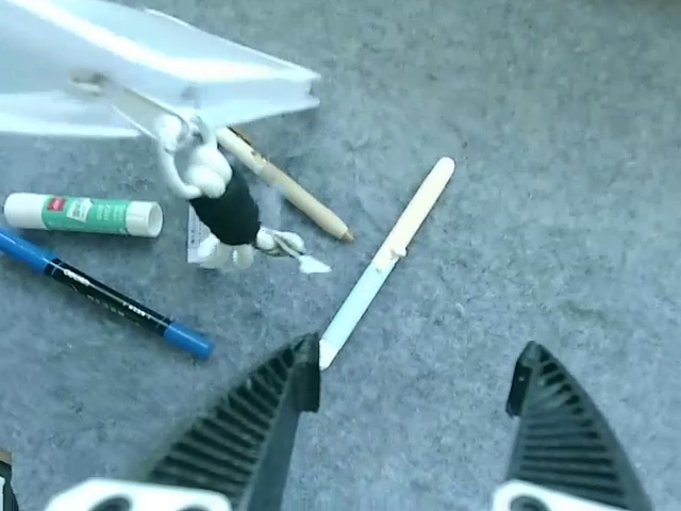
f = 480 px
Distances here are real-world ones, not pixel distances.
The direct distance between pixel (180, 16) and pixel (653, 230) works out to 32.4 cm.
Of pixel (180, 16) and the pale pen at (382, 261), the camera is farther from pixel (180, 16).
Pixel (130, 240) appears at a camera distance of 27.8 cm.
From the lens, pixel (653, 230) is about 27.4 cm away.
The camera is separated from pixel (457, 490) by 24.0 cm.
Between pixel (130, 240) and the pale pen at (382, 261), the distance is 14.6 cm.
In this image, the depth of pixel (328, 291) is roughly 26.7 cm.
